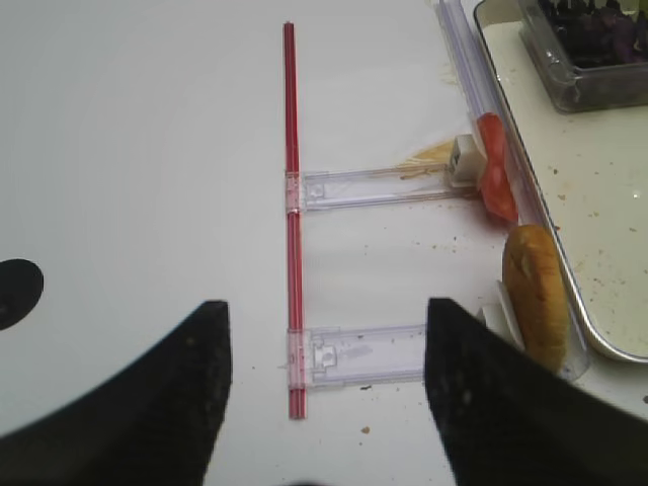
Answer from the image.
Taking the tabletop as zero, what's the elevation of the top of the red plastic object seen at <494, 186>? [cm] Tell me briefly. It reaches 5.0 cm.
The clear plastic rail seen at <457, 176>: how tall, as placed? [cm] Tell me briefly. It stands 4.4 cm high.
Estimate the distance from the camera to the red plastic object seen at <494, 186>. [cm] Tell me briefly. It's 35.1 cm away.
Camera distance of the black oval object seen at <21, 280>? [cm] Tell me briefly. I'd estimate 38.3 cm.
